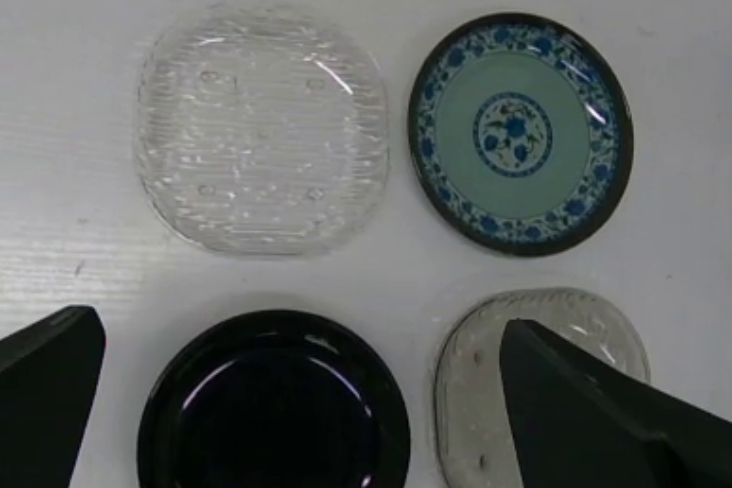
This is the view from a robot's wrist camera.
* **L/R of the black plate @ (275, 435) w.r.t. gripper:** left
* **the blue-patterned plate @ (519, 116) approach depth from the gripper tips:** 28 cm
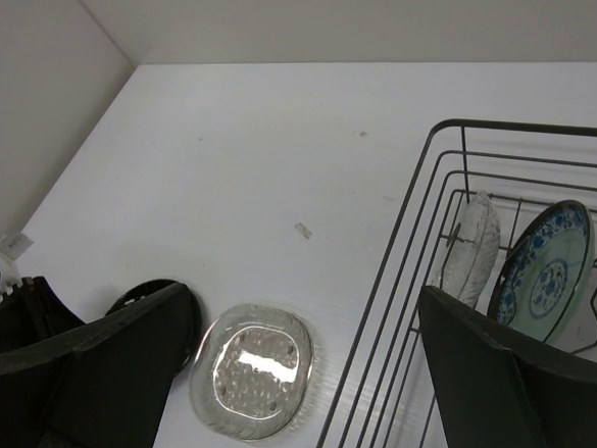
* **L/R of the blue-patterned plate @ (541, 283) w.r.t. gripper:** right
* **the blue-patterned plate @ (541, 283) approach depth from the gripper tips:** 11 cm
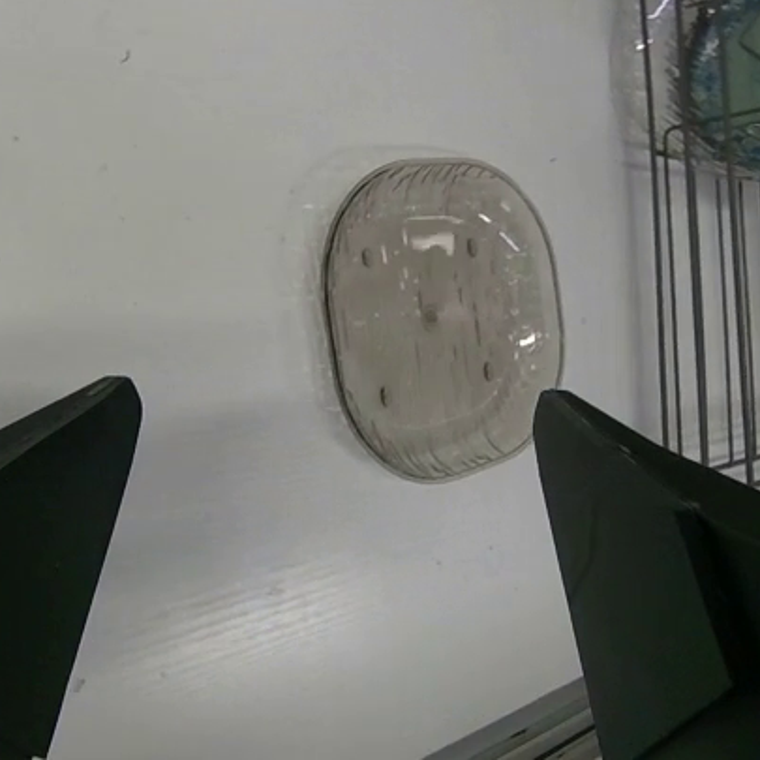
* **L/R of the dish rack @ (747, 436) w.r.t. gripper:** right
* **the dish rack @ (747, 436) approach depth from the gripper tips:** 17 cm
